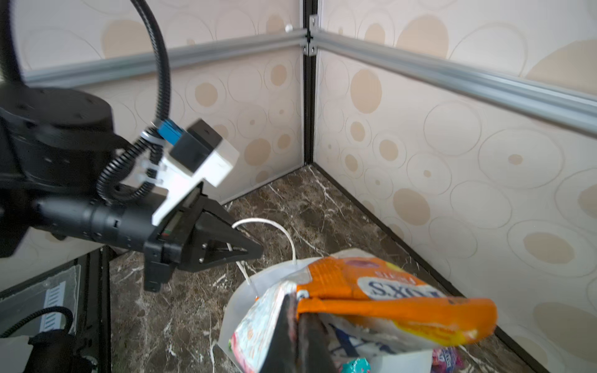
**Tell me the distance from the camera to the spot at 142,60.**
Looks like 42.7 centimeters.

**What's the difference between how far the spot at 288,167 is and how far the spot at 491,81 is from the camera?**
The spot at 288,167 is farther by 57.6 centimeters.

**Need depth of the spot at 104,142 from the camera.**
Somewhere near 16.5 centimeters.

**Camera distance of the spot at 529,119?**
31.9 centimeters.

